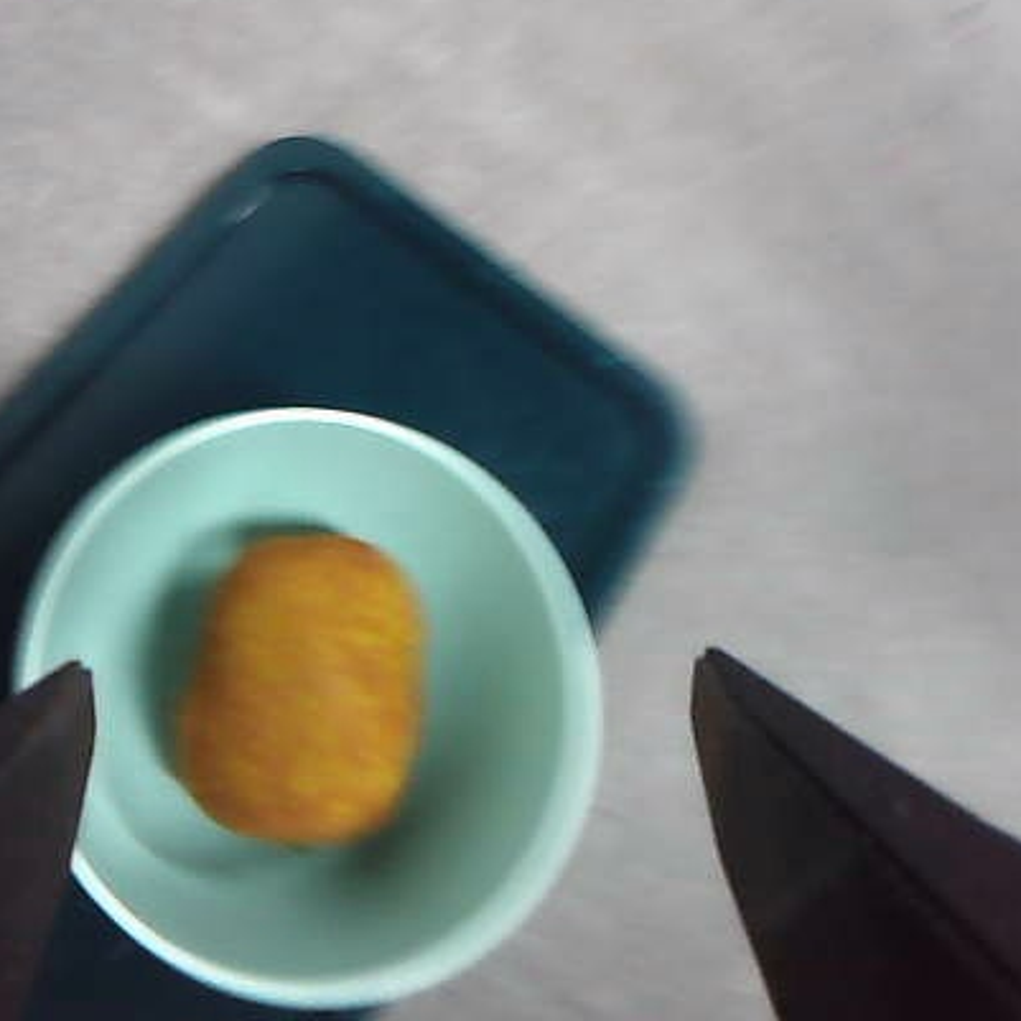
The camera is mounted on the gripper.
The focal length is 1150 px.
Between the dark rectangular plate located at (x=301, y=283) and the teal-green bowl located at (x=510, y=821), the object deeper in the scene is the dark rectangular plate.
The width across the brown-orange fruit located at (x=301, y=691) works out to 5.5 cm.
The distance from the dark rectangular plate located at (x=301, y=283) to the teal-green bowl located at (x=510, y=821) is 16.3 cm.
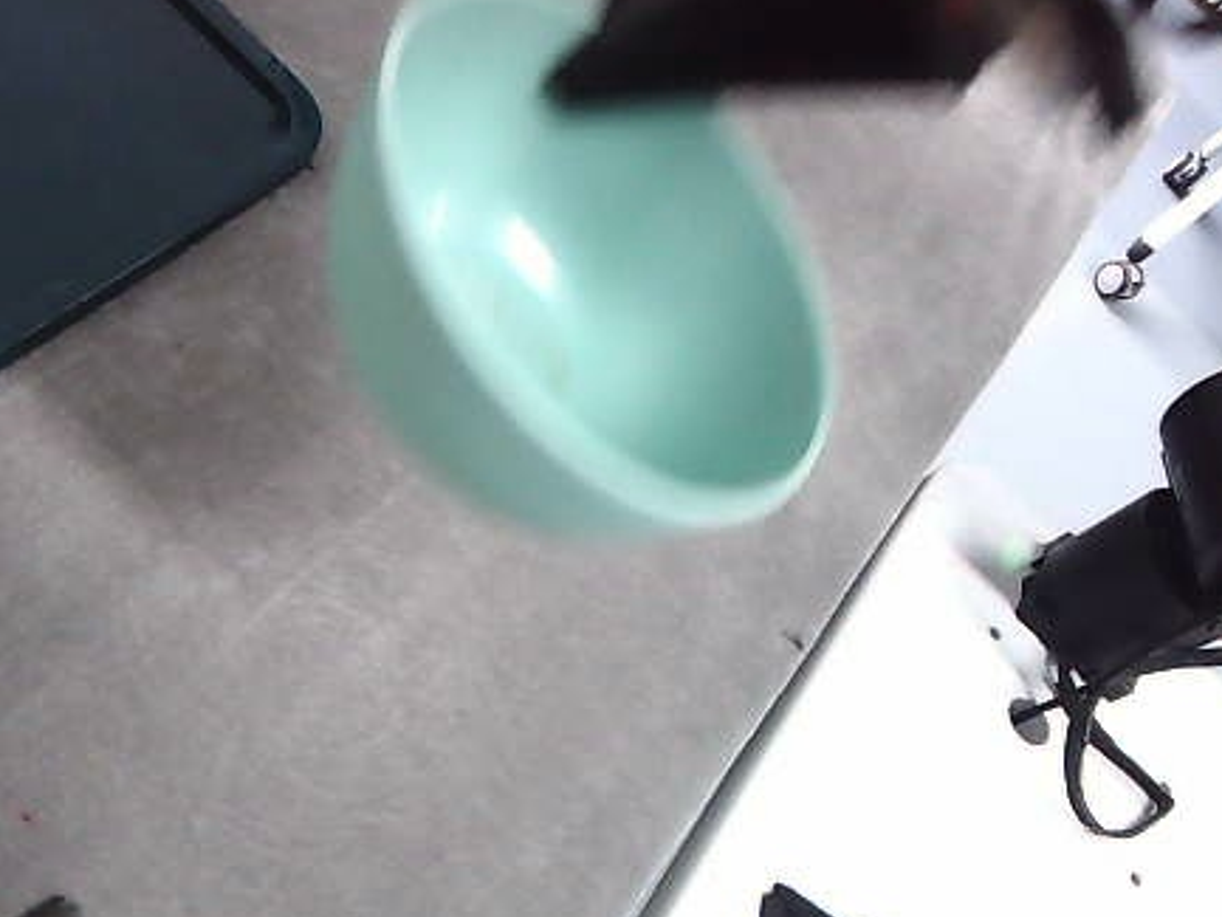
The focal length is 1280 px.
The width across the bowl located at (x=633, y=280) works out to 12.4 cm.
